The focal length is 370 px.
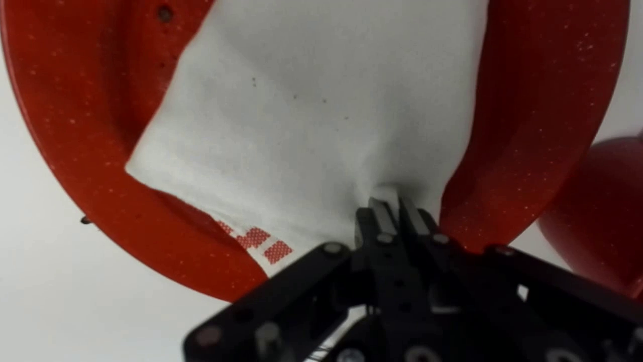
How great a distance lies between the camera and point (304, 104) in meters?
0.170

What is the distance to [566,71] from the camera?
0.164 m

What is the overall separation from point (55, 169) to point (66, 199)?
0.185 feet

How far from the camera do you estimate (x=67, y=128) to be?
169 millimetres

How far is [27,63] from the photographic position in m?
0.151

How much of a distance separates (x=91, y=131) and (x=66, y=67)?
0.101 ft

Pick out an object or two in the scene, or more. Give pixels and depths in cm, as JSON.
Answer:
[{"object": "plate", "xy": [56, 161], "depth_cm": 17.5}, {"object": "towel", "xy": [312, 101], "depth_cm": 17.0}]

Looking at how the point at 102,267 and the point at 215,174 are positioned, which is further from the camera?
the point at 102,267

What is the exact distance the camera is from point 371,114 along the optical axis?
16.7 centimetres

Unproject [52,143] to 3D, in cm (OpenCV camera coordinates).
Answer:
(-12.5, -1.8, 17.0)

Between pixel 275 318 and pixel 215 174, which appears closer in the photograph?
pixel 275 318

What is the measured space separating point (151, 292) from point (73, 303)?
0.060 m

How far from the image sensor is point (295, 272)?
0.354ft

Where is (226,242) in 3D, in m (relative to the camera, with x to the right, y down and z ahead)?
(-0.059, 0.036, 0.223)

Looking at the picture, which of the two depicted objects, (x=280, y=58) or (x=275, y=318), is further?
(x=280, y=58)

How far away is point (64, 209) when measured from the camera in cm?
22.7

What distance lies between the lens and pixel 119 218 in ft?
0.653

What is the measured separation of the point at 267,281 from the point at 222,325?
0.019 meters
